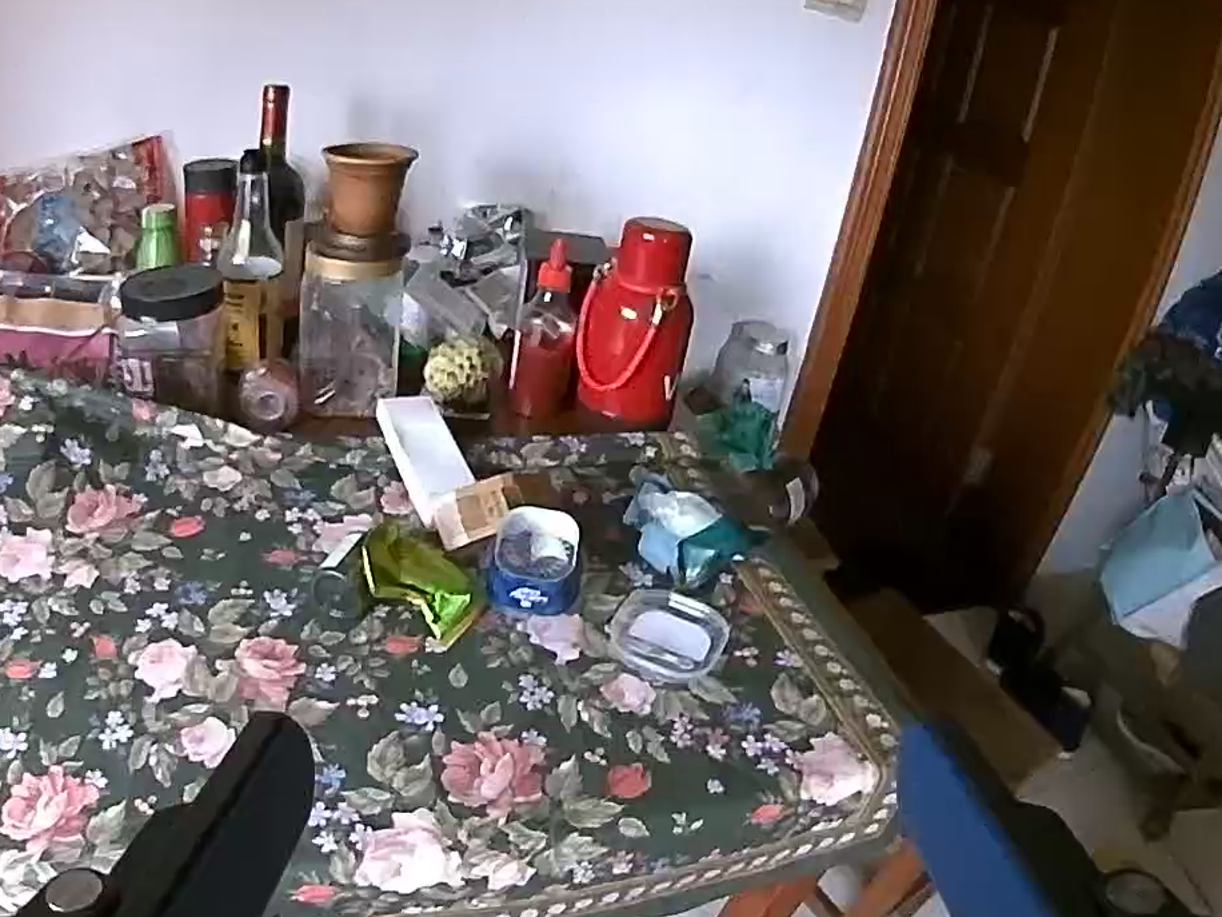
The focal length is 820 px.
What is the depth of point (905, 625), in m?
1.041
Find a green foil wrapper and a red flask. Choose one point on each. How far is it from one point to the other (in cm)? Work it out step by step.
Green foil wrapper: pixel (406, 566), depth ~ 52.0 cm
Red flask: pixel (637, 314), depth ~ 71.7 cm
Difference across the image ~ 26.1 cm
Depth difference = 71.7 - 52.0 = 19.7 cm
Distance = sqrt(difference across the image**2 + depth difference**2) = sqrt(26.1**2 + 19.7**2) = 32.7 cm
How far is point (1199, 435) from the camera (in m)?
1.281
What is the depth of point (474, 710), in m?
0.472
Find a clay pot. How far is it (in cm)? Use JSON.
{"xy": [362, 168], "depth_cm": 62.0}
